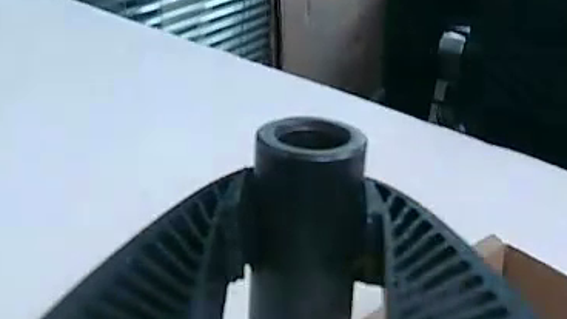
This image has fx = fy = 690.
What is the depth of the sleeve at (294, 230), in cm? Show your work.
True size ≈ 1.9 cm
Edge pixels: (254, 228), (363, 236)
Apparent size = √((363 − 254)² + (236 − 228)²) = 109 px
Depth = focal length × true size ÷ apparent size = 690 × 1.9 ÷ 109 = 12.0 cm
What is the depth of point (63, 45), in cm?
45.4
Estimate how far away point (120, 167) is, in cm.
33.3
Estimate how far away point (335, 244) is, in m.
0.120
